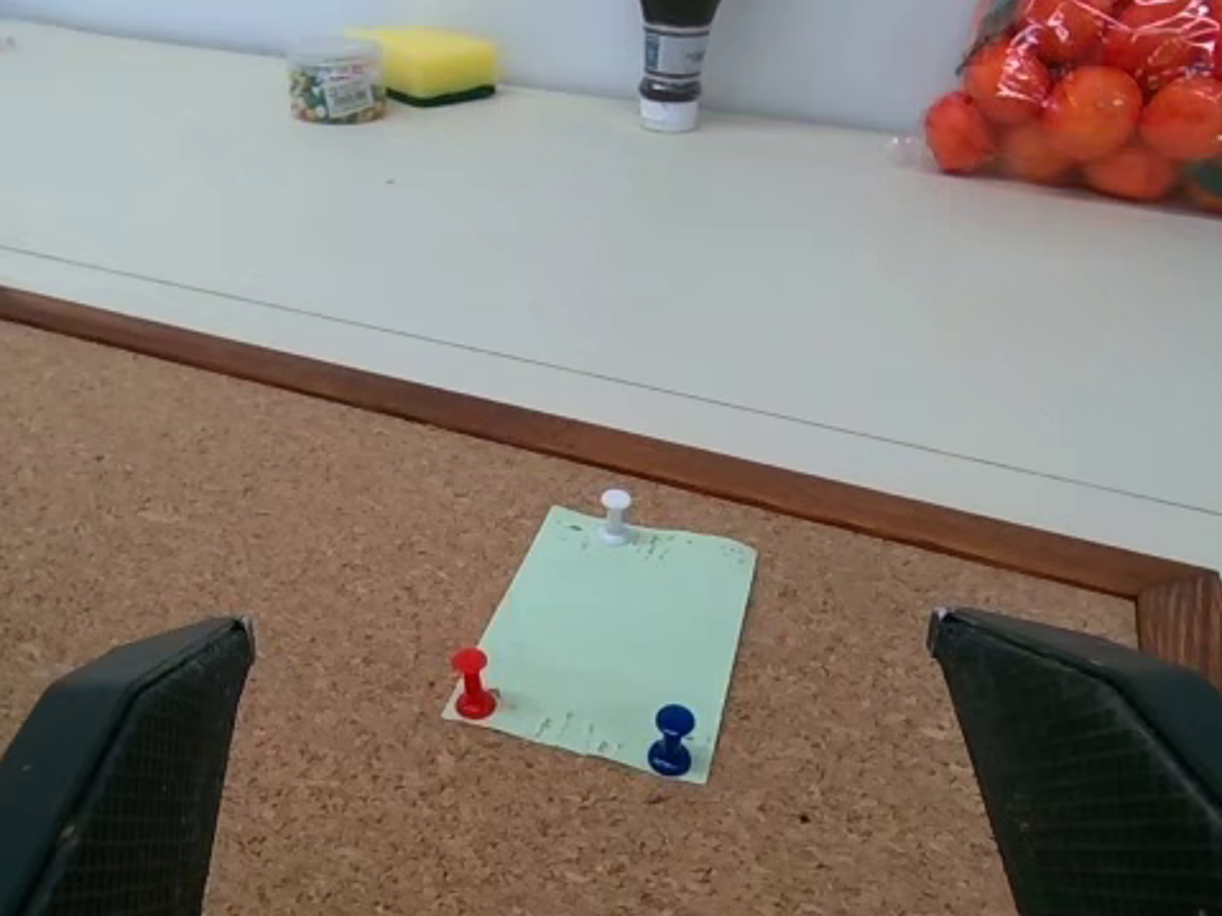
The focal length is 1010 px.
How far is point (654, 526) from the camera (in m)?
0.24
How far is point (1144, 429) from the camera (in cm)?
31.2
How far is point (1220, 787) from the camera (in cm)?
6.4
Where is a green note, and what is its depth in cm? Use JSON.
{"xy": [623, 636], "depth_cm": 20.8}
